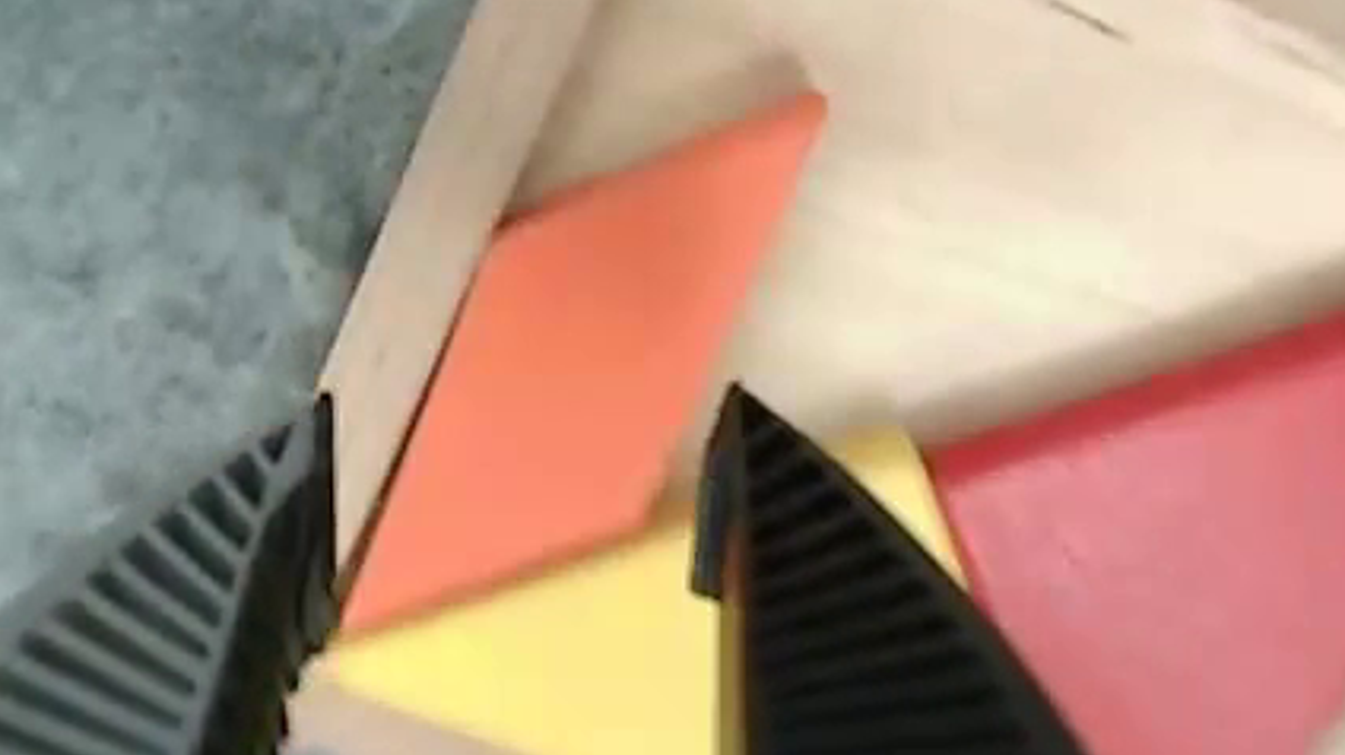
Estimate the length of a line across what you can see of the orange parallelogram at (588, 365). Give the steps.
Physical span ≈ 2.6 cm
Edge pixels: (462, 311), (695, 412)
Span in the image = sqrt((695 - 462)^2 + (412 - 311)^2) = 254 px
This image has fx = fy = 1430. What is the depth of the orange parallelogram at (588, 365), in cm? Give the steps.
Depth = focal length * physical span / span in the image = 1430 * 2.6 / 254 = 14.6 cm
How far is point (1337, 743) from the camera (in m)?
0.151
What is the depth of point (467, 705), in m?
0.158
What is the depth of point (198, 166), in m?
0.151
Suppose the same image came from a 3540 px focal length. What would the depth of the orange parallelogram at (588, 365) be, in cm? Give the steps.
Depth = focal length * physical span / span in the image = 3540 * 2.6 / 254 = 36.2 cm
